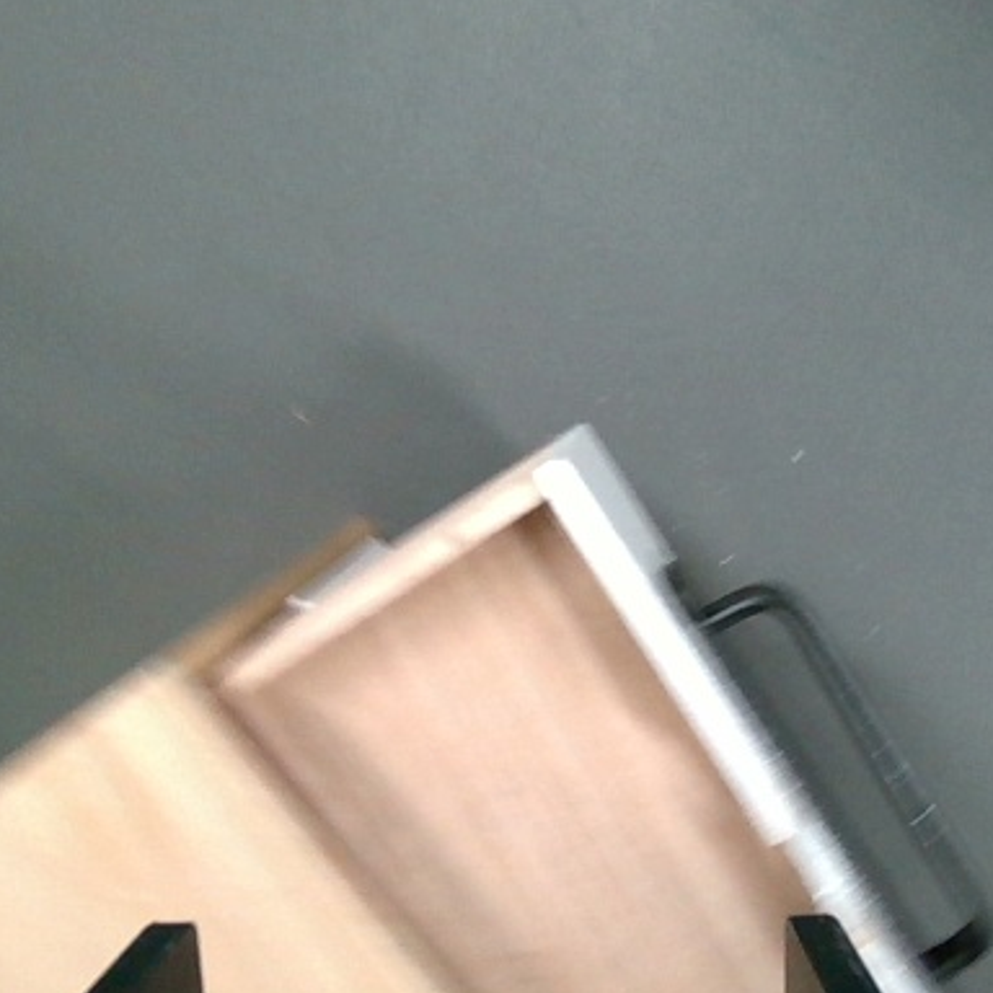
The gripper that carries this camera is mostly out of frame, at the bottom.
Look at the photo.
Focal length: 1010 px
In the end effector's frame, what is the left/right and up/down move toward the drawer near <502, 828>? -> left: 0.014 m, then down: 0.048 m
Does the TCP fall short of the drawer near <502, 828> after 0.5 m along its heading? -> no
